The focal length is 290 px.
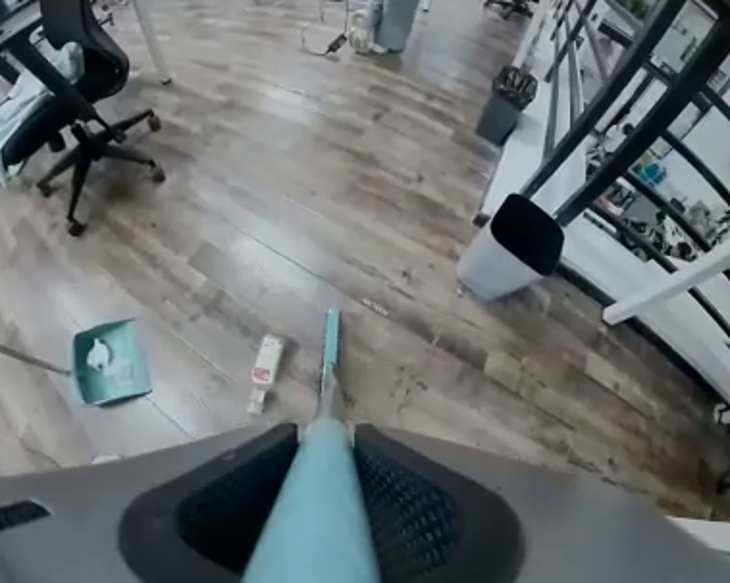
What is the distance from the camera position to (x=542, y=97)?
140.6 centimetres

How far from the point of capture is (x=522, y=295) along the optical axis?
98.4 centimetres

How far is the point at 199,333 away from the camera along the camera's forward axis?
0.776 meters

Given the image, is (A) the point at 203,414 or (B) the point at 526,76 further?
(B) the point at 526,76

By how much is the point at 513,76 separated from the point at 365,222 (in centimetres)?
101.3

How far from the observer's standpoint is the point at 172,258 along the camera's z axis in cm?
84.6

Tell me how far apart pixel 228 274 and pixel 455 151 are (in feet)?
3.548

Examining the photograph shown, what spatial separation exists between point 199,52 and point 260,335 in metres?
1.916

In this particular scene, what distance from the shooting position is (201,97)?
46.29 inches

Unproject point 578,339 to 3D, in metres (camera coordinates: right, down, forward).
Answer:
(0.791, 0.178, 0.961)

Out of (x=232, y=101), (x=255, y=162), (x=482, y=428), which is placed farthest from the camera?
(x=232, y=101)

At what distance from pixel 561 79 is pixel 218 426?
2273mm

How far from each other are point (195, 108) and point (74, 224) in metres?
0.795

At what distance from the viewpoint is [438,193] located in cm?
110.0

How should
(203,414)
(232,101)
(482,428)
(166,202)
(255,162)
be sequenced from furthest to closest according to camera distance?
(232,101), (255,162), (166,202), (482,428), (203,414)

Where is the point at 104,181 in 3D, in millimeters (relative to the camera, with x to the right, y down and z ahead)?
(-1107, -477, 917)

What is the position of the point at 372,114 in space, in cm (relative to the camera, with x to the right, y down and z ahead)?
(5.0, -82.6, 123.6)

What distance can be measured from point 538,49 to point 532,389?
259.8 cm

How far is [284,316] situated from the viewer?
0.837 meters

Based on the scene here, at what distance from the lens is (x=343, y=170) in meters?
1.078

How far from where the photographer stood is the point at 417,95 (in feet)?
4.431

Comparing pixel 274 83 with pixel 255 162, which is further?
pixel 274 83

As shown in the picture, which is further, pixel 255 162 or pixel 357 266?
pixel 255 162
